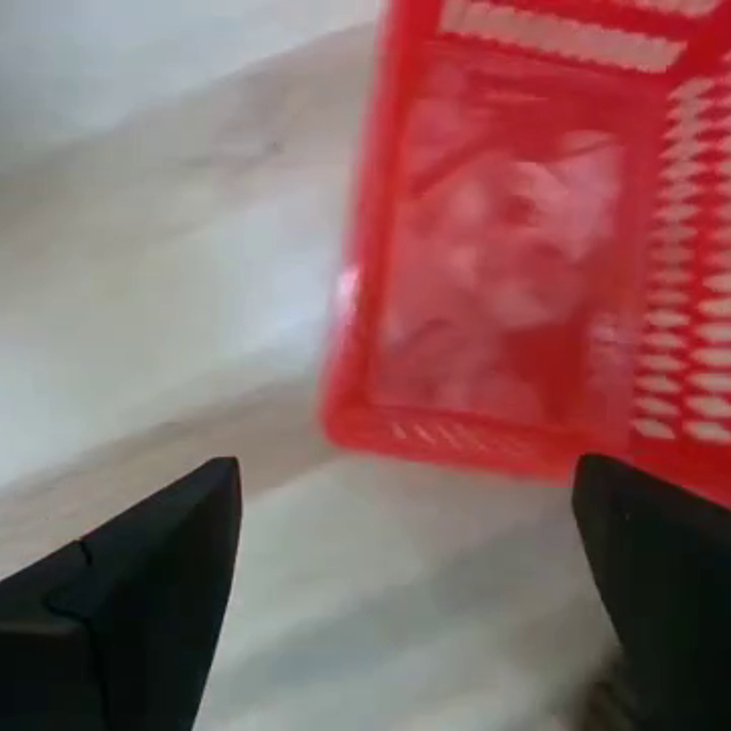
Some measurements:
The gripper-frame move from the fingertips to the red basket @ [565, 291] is 6.3 centimeters right, 0.6 centimeters up and 12.1 centimeters forward.
